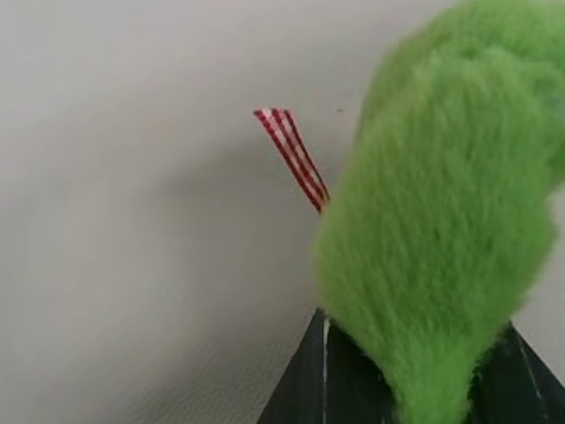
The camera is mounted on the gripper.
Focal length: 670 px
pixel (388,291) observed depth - 2.6 inches
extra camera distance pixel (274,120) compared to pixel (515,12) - 1.8 inches
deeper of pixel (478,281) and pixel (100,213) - Pixel (100,213)
